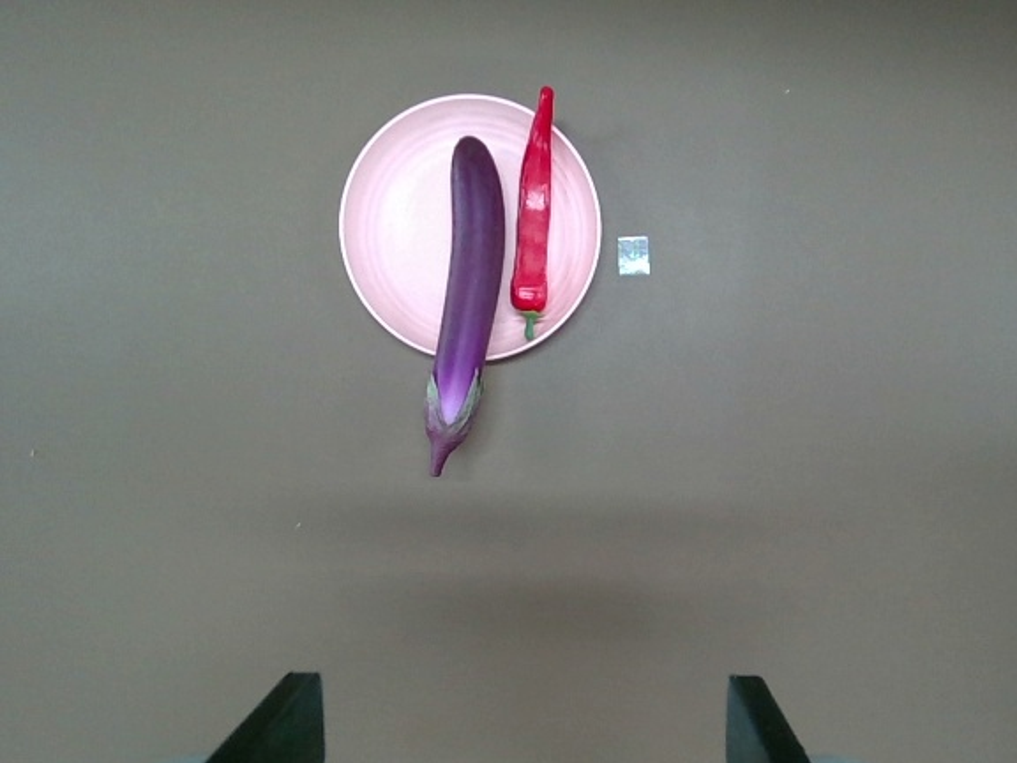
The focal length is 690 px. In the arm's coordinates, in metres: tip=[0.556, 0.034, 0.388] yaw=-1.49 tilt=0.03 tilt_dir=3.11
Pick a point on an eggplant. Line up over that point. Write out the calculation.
Eggplant: at (477, 186)
Spot straight below the gripper: (560, 449)
Offset right in the picture ≈ -0.054 m
Offset up in the picture ≈ 0.197 m
Picture right, in the arm's axes = (cos(yaw), sin(yaw)) = (cos(-1.49), sin(-1.49)) = (0.081, -0.997)
Picture up, in the arm's axes = (-sin(yaw), cos(yaw)) = (0.997, 0.081)
Move = offset right * picture right + offset up * picture up = -0.054 * (0.081, -0.997) + 0.197 * (0.997, 0.081) = (0.192, 0.070) m
Goal = tip + move = (0.556, 0.034) + (0.192, 0.070) = (0.748, 0.104) m
Distance to move = sqrt(0.192^2 + 0.070^2) = 0.204 m
Lined up before moving (within 0.02 m)? 0.204 >= 0.02, so no
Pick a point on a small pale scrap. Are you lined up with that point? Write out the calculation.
Small pale scrap: at (632, 246)
Spot straight below the gripper: (560, 449)
Offset right in the picture ≈ 0.061 m
Offset up in the picture ≈ 0.161 m
Picture right, in the arm's axes = (cos(yaw), sin(yaw)) = (cos(-1.49), sin(-1.49)) = (0.081, -0.997)
Picture up, in the arm's axes = (-sin(yaw), cos(yaw)) = (0.997, 0.081)
Move = offset right * picture right + offset up * picture up = 0.061 * (0.081, -0.997) + 0.161 * (0.997, 0.081) = (0.165, -0.048) m
Goal = tip + move = (0.556, 0.034) + (0.165, -0.048) = (0.721, -0.014) m
Distance to move = sqrt(0.165^2 + (-0.048)^2) = 0.172 m
Lined up (within 0.02 m)? 0.172 >= 0.02, so no
